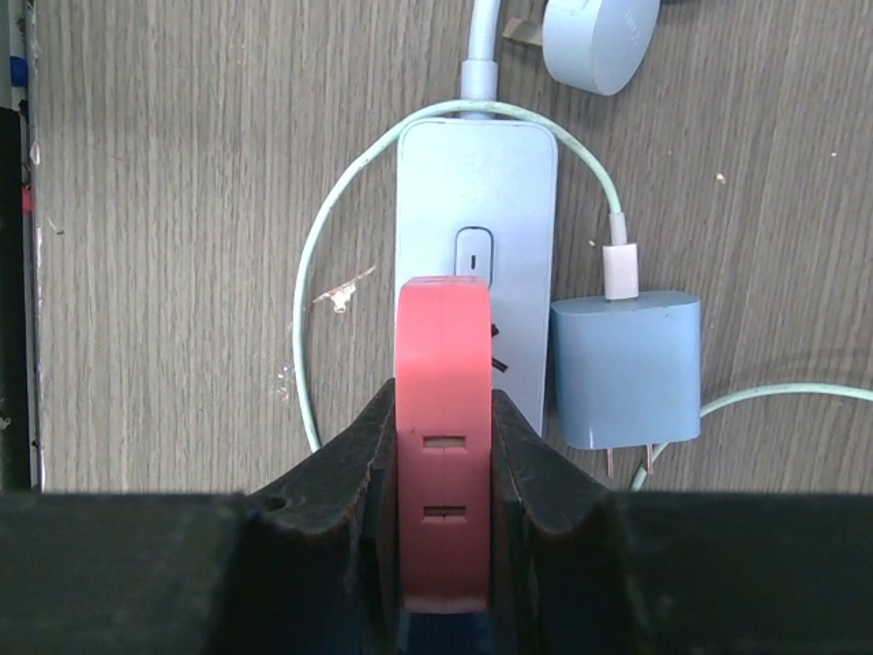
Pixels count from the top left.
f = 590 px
<question>Which way, left or right, would the red plug travel in the picture if someone kicked it straight at the blue charger?</question>
<answer>right</answer>
<question>If a radar at the camera scanned the scene, which of the red plug or the blue charger would give the longer echo delay?</question>
<answer>the blue charger</answer>
<question>Viewed in portrait after an anticlockwise quarter-turn, does the blue charger lie toward the bottom or top?</question>
<answer>top</answer>
<question>If depth is the z coordinate along the optical axis, pointing away from the lens, is the depth of the rocker switch higher than that of the red plug?</question>
<answer>yes</answer>
